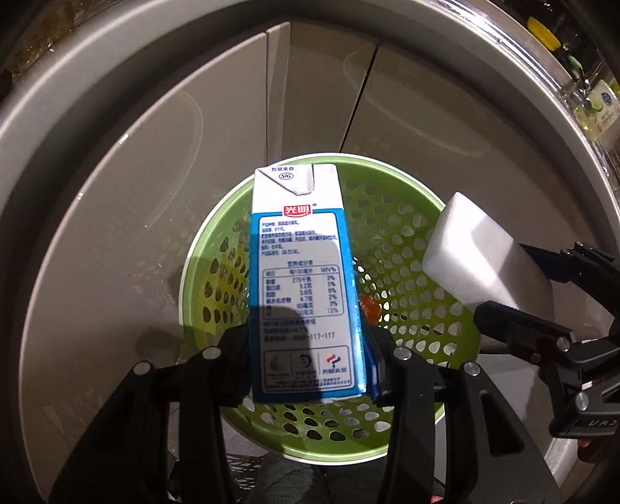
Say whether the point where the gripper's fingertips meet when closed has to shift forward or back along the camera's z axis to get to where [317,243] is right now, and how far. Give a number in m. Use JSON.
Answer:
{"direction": "back", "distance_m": 0.039}

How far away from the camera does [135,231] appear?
12.0cm

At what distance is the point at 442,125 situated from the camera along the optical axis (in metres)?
0.172

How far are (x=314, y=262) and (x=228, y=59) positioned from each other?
0.143 m

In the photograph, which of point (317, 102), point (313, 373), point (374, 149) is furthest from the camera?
point (374, 149)

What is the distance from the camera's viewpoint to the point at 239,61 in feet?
0.403

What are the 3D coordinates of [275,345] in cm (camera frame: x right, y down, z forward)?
(-1.0, 3.1, 7.5)

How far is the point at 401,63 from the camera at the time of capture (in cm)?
13.7

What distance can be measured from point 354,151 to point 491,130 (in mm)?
159

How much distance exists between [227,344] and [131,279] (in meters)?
0.106

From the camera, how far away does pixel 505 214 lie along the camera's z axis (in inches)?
8.20

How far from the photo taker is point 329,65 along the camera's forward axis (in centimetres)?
16.8

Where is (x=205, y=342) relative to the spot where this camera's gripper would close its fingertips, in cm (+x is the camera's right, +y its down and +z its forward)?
(-7.7, 3.5, 3.3)

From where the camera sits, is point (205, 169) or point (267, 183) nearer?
point (267, 183)

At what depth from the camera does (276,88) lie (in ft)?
0.644

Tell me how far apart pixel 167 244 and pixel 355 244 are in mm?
251

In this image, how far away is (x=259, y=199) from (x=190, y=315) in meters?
0.106

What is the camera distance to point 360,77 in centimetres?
16.9

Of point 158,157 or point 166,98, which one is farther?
point 158,157

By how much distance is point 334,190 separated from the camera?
0.103 meters

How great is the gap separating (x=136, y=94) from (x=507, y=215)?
0.348 m

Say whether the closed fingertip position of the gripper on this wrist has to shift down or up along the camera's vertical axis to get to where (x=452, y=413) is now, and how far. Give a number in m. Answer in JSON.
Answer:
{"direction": "down", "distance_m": 0.018}

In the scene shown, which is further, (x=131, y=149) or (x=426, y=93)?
(x=426, y=93)

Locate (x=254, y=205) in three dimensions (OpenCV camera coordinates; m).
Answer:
(-0.021, -0.020, 0.098)

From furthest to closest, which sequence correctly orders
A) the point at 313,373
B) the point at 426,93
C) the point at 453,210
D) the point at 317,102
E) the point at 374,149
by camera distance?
the point at 374,149
the point at 317,102
the point at 426,93
the point at 453,210
the point at 313,373

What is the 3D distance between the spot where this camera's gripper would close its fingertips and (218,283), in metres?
0.111

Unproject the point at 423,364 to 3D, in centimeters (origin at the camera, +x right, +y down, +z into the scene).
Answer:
(4.0, 3.8, 6.8)
